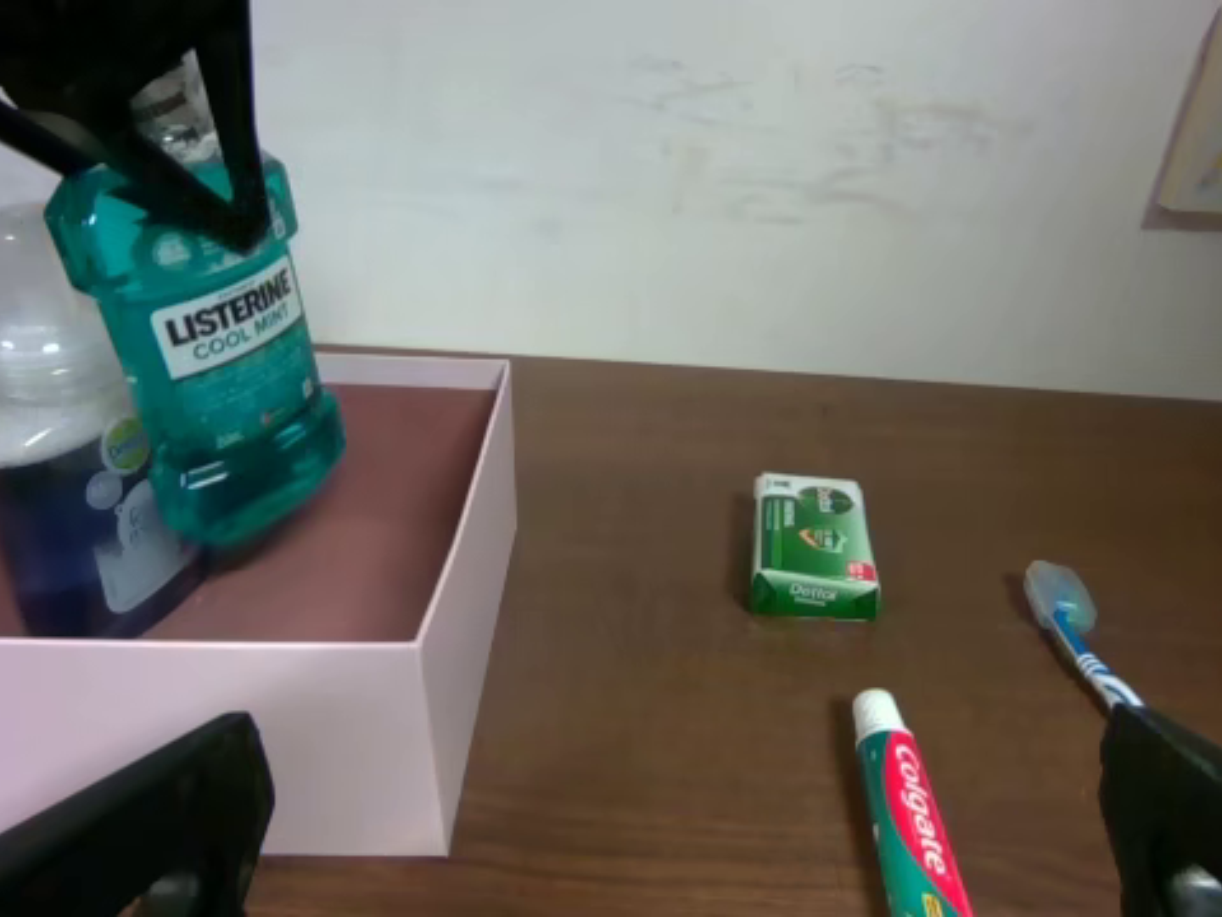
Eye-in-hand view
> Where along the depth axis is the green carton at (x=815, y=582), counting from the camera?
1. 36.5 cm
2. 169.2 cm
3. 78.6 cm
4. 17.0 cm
1
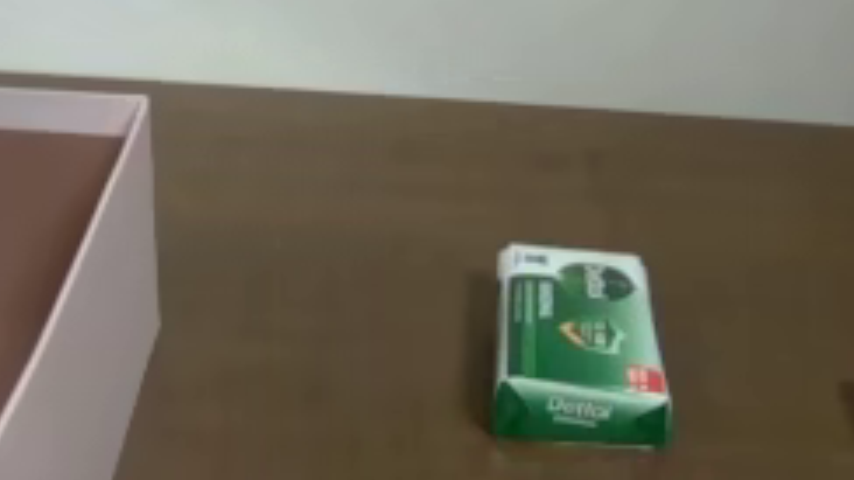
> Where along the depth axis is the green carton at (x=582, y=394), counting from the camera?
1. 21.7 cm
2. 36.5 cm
2
